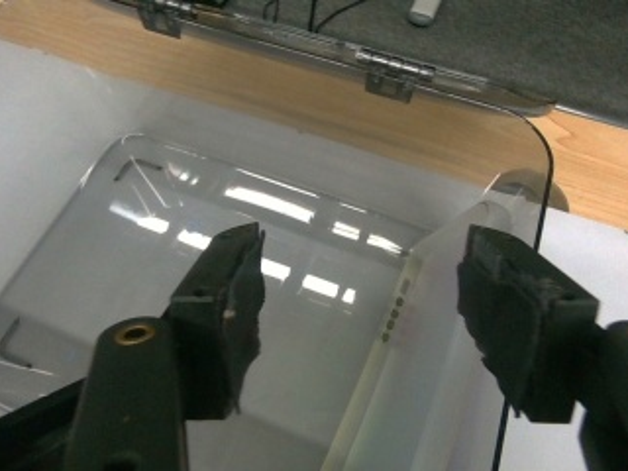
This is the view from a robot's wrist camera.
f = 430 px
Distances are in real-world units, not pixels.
The spot at pixel [462, 148] lies at a distance from the spot at pixel [627, 216] of about 11 cm.
The distance from the camera to the spot at pixel [373, 330] comes out to 22 cm.
Of the spot at pixel [401, 360] and the spot at pixel [462, 148], the camera is closer to the spot at pixel [401, 360].
The difference in camera distance, the spot at pixel [560, 52] minus the spot at pixel [627, 216], is 88 cm.
The distance from the camera to the spot at pixel [432, 81] is 16 cm.
A straight line from the spot at pixel [373, 330] to the spot at pixel [401, 360] would be 2 cm long.
The real-world distance between the spot at pixel [112, 344] and the spot at pixel [432, 81] is approximately 14 cm.
